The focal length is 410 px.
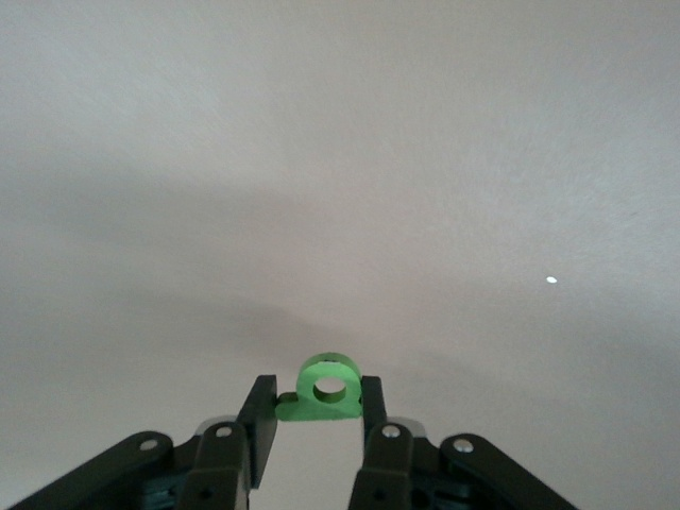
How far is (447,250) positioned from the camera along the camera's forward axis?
0.732 feet

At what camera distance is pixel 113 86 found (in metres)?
0.221

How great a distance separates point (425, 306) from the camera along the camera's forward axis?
0.228 meters

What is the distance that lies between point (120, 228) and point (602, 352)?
27.9cm

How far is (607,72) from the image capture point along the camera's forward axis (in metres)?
0.204

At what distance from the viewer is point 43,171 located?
0.756 ft

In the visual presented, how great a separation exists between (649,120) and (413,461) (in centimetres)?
20.8

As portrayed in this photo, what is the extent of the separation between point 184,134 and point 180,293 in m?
0.089

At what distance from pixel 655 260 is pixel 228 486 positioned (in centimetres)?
23.4

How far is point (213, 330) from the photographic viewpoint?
0.782 feet

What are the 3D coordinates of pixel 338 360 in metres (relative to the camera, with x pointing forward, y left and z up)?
(0.149, 0.002, -0.037)

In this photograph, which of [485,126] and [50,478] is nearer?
[485,126]

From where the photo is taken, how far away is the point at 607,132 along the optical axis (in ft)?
0.684

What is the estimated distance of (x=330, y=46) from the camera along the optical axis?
0.691 ft

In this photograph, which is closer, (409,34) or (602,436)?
(409,34)

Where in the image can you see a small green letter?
(327,390)

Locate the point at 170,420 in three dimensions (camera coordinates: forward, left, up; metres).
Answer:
(0.249, 0.105, -0.098)

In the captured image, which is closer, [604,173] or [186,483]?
[186,483]
